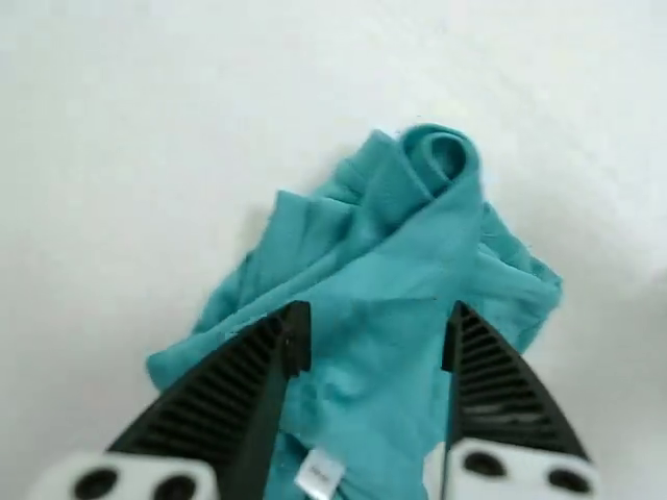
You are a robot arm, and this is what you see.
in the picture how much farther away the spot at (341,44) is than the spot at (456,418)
5.7in.
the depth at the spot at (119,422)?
8.7in.
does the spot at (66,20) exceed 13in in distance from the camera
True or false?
False.
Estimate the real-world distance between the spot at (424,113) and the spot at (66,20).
7.4in.
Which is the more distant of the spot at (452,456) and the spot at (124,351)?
The spot at (124,351).
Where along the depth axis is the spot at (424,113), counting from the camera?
9.0in.
